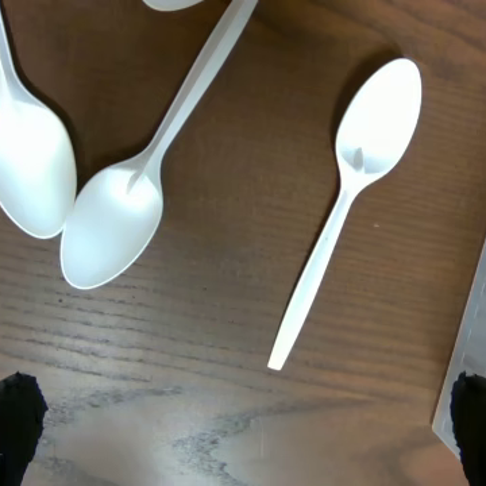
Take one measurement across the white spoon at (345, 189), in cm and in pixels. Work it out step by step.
Actual size ≈ 13.8 cm
Edge pixels: (286, 309), (410, 61)
Size in the image = sqrt((410 - 286)^2 + (309 - 61)^2) = 277 px
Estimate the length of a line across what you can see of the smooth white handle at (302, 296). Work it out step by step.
Actual size ≈ 10.1 cm
Edge pixels: (273, 367), (347, 192)
Size in the image = sqrt((347 - 273)^2 + (367 - 192)^2) = 190 px
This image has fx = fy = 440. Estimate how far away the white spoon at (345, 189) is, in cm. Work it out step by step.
Distance from the camera = focal length * actual size / size in the image = 440 * 13.8 / 277 = 21.9 cm
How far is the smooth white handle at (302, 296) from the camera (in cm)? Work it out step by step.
Distance from the camera = focal length * actual size / size in the image = 440 * 10.1 / 190 = 23.4 cm
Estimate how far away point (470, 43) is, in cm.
23.2
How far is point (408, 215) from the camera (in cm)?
24.0
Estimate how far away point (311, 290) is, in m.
0.233
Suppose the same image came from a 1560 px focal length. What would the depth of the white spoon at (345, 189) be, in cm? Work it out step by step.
Distance from the camera = focal length * actual size / size in the image = 1560 * 13.8 / 277 = 77.7 cm
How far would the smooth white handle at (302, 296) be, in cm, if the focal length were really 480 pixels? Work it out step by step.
Distance from the camera = focal length * actual size / size in the image = 480 * 10.1 / 190 = 25.5 cm
